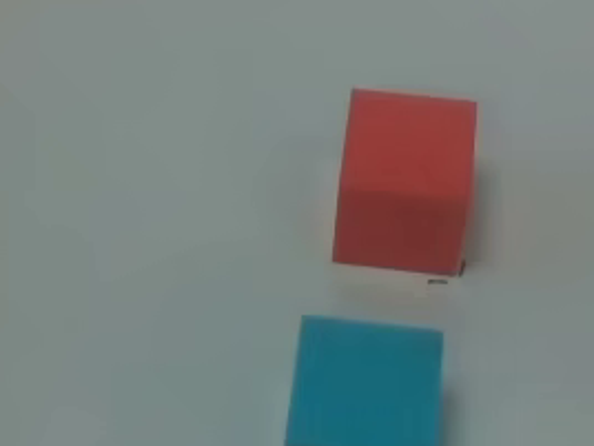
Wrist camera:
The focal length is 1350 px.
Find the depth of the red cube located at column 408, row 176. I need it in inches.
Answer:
That's 16.3 inches.
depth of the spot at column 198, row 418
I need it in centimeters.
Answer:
Maybe 40.7 centimeters.
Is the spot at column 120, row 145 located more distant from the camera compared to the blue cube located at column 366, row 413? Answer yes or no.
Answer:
yes
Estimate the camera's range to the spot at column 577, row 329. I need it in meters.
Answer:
0.434 meters.
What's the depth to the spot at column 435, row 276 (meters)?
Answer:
The camera is 0.443 meters from the spot at column 435, row 276.
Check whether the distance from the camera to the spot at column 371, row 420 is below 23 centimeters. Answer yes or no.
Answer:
no
